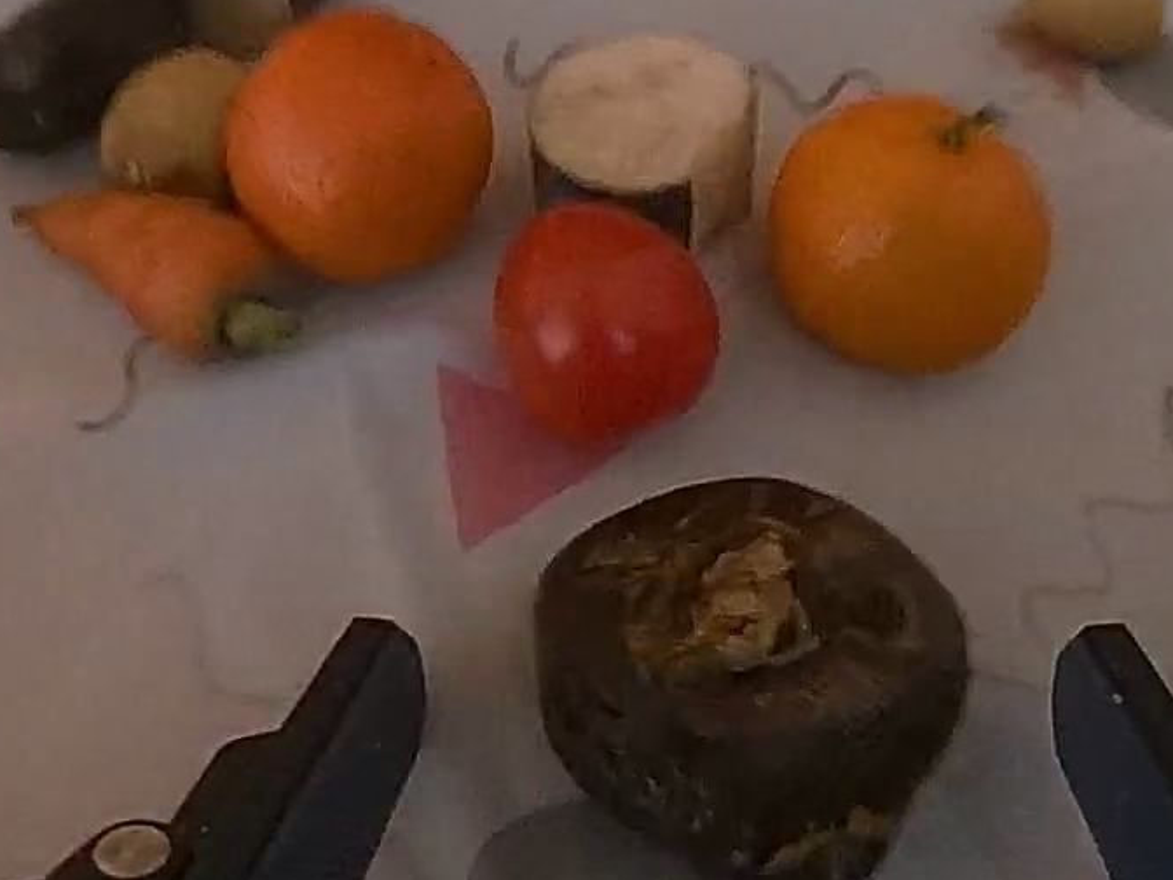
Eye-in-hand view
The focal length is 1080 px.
A list of the two items meant to run from left to right was accidentally written right to left. Which item heads that mistaken list, the red tomato at (606, 322) or the carrot?
=> the red tomato
After exchanging the two side halves of this picture, would the left half contain the kiwi?
=> no
Suppose a fan blew on the carrot from the side that faces away from the centre of the picture. Which way would it get pushed, left or right?
=> right
Which way, right or left in the camera view, would the kiwi need to slide to close the horizontal gap with the red tomato at (606, 322)?
=> right
